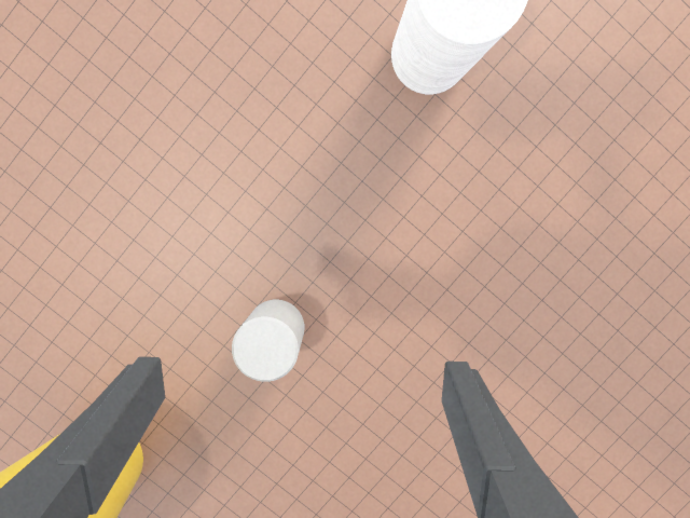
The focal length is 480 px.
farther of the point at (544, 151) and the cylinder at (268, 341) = The point at (544, 151)
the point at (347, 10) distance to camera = 24.9 cm
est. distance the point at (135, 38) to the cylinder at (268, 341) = 17.0 cm
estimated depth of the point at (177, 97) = 25.3 cm
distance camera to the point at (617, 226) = 26.4 cm
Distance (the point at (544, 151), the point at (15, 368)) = 31.3 cm
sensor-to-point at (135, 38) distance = 24.9 cm
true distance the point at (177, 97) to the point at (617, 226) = 24.5 cm
